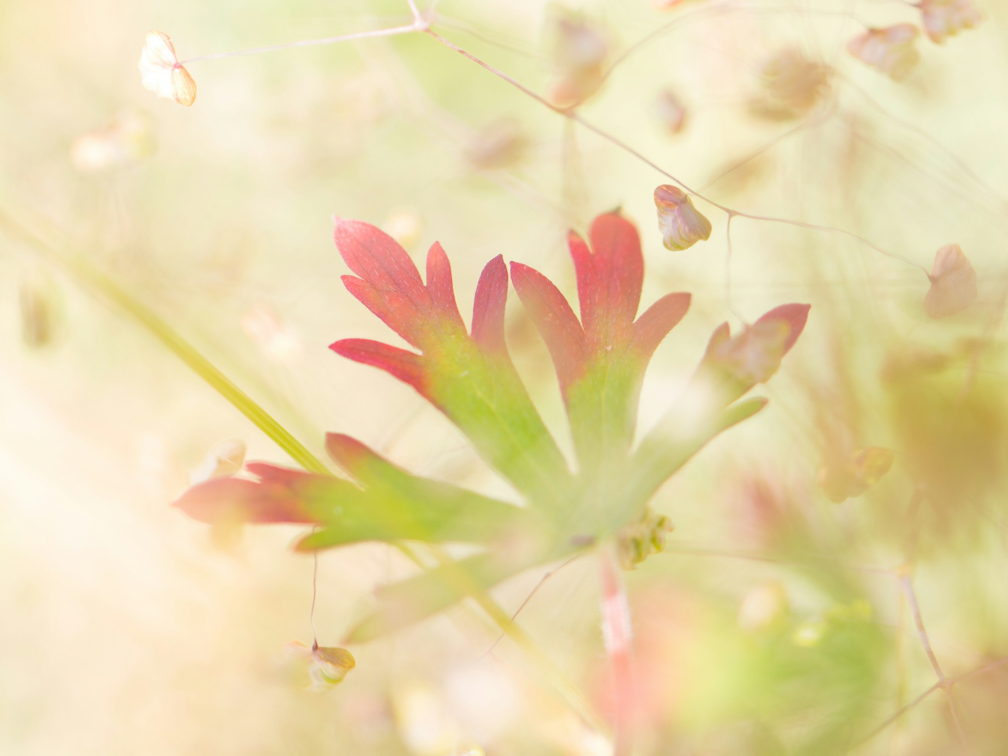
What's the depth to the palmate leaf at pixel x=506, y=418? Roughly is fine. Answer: 2 inches.
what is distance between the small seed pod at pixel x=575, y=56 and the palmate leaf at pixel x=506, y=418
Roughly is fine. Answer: 1 inch.
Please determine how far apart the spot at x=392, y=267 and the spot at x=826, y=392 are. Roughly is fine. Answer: 2 inches.
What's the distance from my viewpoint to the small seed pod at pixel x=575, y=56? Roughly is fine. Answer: 2 inches.
